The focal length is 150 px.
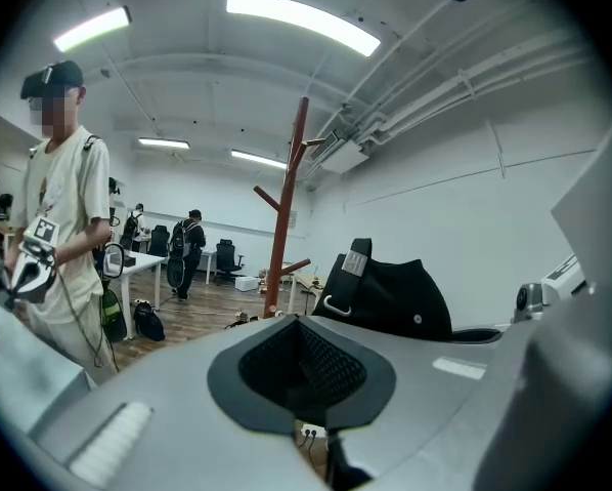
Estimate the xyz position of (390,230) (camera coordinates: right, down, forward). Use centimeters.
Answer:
(125.7, -22.4, 214.6)

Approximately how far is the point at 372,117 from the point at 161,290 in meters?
4.412

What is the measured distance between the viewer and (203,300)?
7.523 ft

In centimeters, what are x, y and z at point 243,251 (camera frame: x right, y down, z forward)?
(-178.4, 18.0, 418.0)

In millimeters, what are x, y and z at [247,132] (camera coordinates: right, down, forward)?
(-1220, -2376, 2679)

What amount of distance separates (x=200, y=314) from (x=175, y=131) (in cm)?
388.6

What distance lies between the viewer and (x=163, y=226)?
3.271m

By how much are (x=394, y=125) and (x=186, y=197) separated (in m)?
4.801

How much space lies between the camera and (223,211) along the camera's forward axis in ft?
12.749

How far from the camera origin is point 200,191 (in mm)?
3581

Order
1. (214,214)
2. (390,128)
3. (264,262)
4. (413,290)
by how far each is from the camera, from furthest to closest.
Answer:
(264,262) > (214,214) > (390,128) > (413,290)

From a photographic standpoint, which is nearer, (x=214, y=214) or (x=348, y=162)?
(x=348, y=162)

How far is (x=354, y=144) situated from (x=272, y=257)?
2.435 m

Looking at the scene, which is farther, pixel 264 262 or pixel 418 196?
pixel 264 262

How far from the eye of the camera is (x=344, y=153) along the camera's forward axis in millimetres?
2345

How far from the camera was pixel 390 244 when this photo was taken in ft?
6.984

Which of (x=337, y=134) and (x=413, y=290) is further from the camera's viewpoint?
(x=337, y=134)

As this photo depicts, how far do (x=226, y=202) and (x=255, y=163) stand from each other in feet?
4.357

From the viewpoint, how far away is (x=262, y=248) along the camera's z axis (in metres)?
4.387

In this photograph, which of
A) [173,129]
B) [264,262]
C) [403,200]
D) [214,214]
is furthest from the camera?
[264,262]

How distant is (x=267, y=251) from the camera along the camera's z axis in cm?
445.3

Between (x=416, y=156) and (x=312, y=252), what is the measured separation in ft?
10.656

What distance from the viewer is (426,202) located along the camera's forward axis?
5.433 ft
